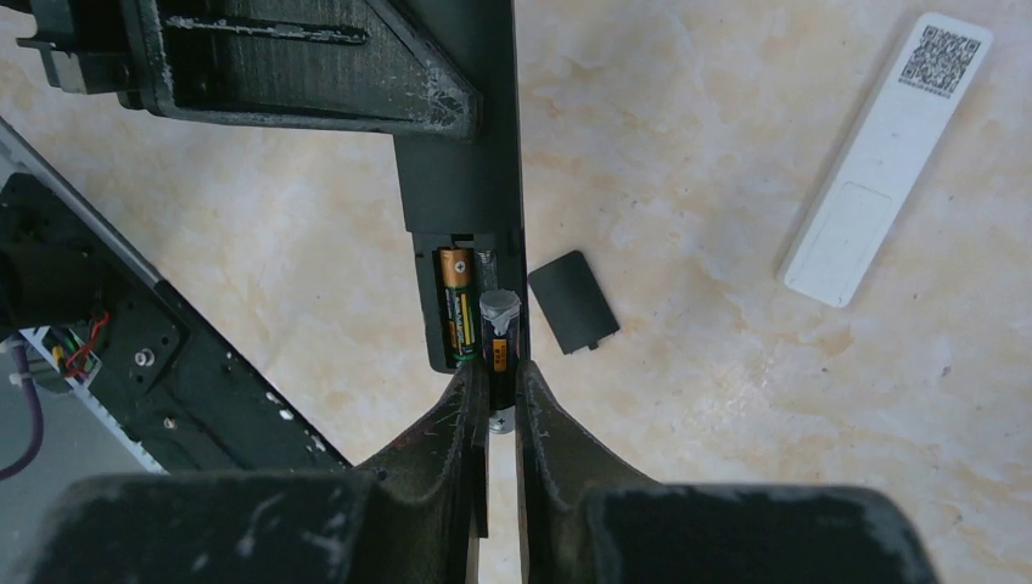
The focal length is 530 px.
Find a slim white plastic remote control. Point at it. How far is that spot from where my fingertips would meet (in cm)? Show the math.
Where the fingertips would meet: pixel (502, 368), depth ≈ 14.9 cm
Slim white plastic remote control: pixel (926, 79), depth ≈ 25.7 cm
Ahead = object depth − fingertip depth = 25.7 − 14.9 = 10.8 cm
Right of the fingertips ≈ 20.7 cm
Down from the fingertips ≈ -12.7 cm
Total distance = √(ahead² + right² + down²) = √(10.8² + 20.7² + (-12.7)²) = 26.6 cm
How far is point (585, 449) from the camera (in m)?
0.084
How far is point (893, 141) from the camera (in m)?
0.262
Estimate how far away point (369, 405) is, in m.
0.369
